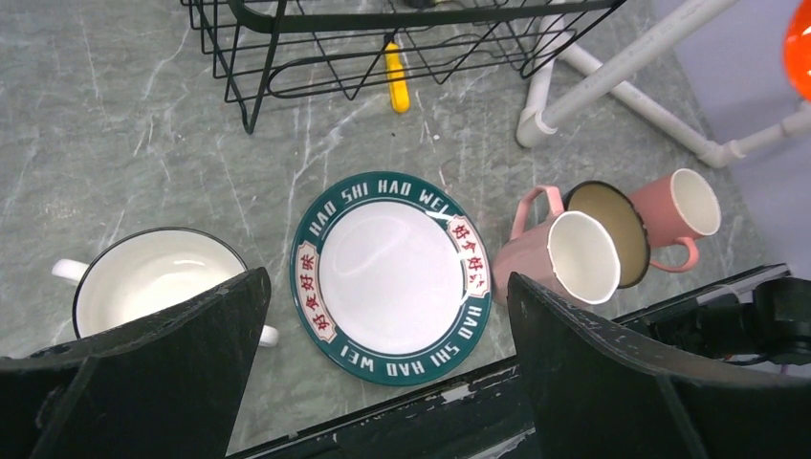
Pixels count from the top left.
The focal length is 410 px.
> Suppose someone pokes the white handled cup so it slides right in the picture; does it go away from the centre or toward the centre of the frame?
toward the centre
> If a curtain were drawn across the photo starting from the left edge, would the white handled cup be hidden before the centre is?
yes
